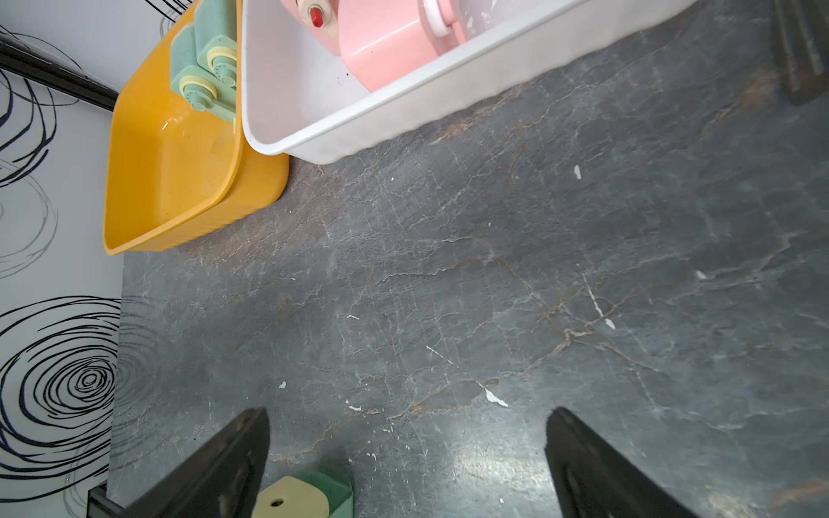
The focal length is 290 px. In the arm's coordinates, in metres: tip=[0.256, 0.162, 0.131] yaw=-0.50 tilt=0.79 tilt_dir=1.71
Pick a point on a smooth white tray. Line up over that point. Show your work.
Smooth white tray: at (298, 81)
Spot straight below the gripper: (500, 360)
Error right in the picture ≈ -0.190 m
Error up in the picture ≈ 0.253 m
Picture right, in the arm's axes = (cos(yaw), sin(yaw)) = (cos(-0.50), sin(-0.50)) = (0.878, -0.479)
Picture up, in the arm's axes = (-sin(yaw), cos(yaw)) = (0.479, 0.878)
Move = error right × picture right + error up × picture up = -0.190 × (0.878, -0.479) + 0.253 × (0.479, 0.878) = (-0.046, 0.313) m
New position = tip + move = (0.256, 0.162) + (-0.046, 0.313) = (0.210, 0.475) m
Length of the move = √((-0.046)² + 0.313²) = 0.316 m
Lined up before moving (within 0.02 m)? 0.316 ≥ 0.02, so no
